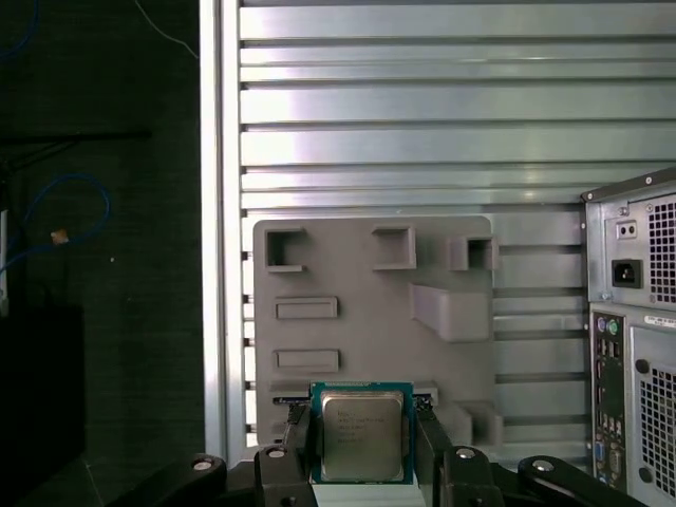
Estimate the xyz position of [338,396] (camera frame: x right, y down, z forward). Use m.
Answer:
(0.000, 0.049, 0.148)

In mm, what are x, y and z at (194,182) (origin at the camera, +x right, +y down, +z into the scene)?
(-425, -226, 1235)

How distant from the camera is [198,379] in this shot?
1219 mm

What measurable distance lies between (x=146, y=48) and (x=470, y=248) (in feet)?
4.173

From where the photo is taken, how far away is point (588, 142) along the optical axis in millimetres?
392

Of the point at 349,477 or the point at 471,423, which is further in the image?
the point at 471,423

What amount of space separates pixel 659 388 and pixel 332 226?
280 millimetres

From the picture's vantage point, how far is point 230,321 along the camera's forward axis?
388mm

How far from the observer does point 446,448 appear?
0.388ft

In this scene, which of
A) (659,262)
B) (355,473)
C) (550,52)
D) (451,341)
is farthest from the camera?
(550,52)

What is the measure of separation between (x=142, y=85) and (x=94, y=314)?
696 millimetres

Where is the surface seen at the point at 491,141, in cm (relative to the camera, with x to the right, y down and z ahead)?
(14.4, -11.1, 39.1)

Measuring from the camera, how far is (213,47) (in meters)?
0.389

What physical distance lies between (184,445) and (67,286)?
58.0cm

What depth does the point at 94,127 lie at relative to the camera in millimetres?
1235

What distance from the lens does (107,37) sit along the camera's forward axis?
124.0 cm

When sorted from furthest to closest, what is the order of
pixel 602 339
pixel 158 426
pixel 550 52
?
pixel 158 426 → pixel 550 52 → pixel 602 339

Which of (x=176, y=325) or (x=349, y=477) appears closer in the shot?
(x=349, y=477)

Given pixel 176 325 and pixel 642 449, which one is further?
pixel 176 325

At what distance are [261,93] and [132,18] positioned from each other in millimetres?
1159

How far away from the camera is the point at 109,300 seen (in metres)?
1.221

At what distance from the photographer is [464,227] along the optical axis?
0.384m

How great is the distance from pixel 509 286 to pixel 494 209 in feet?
0.241
